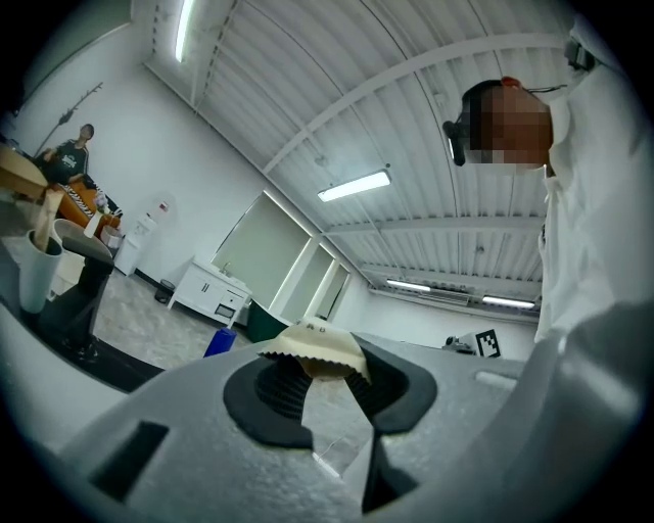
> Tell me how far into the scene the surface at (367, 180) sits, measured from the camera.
It's about 1.68 m away.
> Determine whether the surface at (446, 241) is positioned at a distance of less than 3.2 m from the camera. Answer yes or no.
yes
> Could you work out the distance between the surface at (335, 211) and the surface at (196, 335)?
~3.08 m
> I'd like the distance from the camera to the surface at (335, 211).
It's roughly 3.09 m from the lens.
